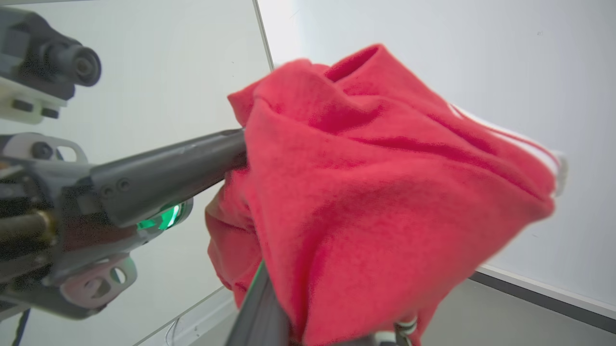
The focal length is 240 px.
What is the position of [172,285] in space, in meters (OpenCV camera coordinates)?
(-0.390, 0.270, 0.668)

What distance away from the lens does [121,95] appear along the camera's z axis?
55.6 cm

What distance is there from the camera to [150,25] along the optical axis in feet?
1.90

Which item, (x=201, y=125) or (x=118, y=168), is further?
(x=201, y=125)

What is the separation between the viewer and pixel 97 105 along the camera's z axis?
0.53 meters

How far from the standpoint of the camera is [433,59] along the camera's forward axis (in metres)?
0.52

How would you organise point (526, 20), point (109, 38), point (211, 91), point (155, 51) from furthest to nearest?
point (211, 91)
point (155, 51)
point (109, 38)
point (526, 20)

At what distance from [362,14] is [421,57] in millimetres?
200

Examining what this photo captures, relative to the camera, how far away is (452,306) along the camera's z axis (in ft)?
2.00

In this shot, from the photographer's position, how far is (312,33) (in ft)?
2.44

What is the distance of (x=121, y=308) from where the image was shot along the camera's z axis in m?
0.60

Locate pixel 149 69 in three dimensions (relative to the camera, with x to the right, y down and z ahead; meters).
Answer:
(-0.407, -0.316, 0.594)

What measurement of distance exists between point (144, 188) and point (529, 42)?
60.2cm

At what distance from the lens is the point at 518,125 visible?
45.6cm

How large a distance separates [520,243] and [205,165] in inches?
28.52

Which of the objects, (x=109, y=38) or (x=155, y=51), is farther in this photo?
(x=155, y=51)

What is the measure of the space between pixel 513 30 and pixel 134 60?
81.2 centimetres
